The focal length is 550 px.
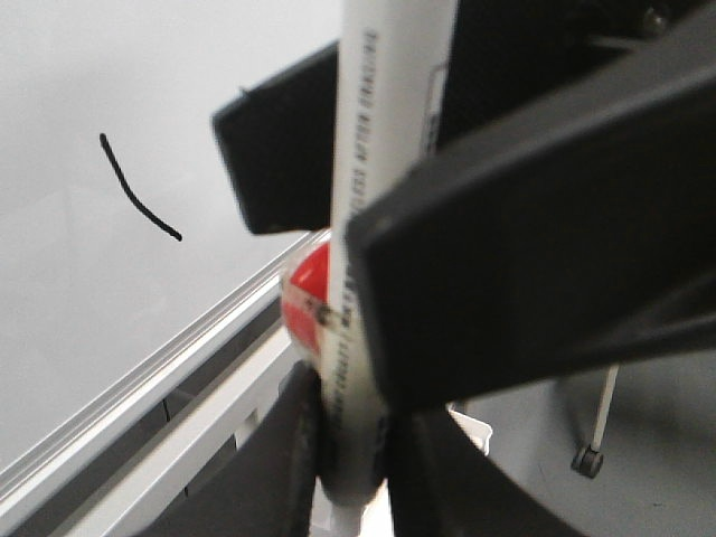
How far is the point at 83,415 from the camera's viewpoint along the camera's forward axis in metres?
0.196

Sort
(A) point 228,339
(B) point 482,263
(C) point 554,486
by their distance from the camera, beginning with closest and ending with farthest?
1. (B) point 482,263
2. (A) point 228,339
3. (C) point 554,486

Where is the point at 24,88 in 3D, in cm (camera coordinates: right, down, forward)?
(-9.2, -4.3, 15.3)

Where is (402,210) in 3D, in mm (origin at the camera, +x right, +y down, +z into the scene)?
(4, -3, 53)

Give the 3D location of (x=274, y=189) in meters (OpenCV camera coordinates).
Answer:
(-0.015, -0.010, 0.096)

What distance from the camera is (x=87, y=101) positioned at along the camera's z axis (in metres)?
0.171

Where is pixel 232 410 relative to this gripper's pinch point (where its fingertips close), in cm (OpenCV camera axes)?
(-6.2, 4.7, 15.5)

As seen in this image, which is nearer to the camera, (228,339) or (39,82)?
(39,82)

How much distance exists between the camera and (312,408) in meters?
0.093

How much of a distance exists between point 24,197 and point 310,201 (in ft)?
0.353

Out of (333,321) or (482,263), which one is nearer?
(482,263)

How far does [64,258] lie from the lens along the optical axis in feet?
0.579

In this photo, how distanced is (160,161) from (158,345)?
0.074 m

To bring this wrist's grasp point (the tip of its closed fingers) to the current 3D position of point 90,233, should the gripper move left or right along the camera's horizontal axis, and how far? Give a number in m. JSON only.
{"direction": "left", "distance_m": 0.088}

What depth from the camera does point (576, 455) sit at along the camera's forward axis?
3.776ft

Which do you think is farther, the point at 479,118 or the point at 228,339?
the point at 228,339

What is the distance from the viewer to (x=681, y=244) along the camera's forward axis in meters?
0.055

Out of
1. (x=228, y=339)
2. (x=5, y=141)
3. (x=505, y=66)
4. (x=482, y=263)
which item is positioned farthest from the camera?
(x=228, y=339)

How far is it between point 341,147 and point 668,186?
0.123 feet

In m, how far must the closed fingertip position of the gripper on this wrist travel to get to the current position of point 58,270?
0.114

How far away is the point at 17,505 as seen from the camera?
17.4cm

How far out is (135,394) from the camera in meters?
0.214

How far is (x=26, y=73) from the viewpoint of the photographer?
15.3 cm

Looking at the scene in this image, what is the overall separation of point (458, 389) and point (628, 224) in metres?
0.024

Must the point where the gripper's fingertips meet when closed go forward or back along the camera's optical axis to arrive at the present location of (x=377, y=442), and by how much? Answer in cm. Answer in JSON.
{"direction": "back", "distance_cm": 1.9}

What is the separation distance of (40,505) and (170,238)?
99 mm

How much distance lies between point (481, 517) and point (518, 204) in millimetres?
39
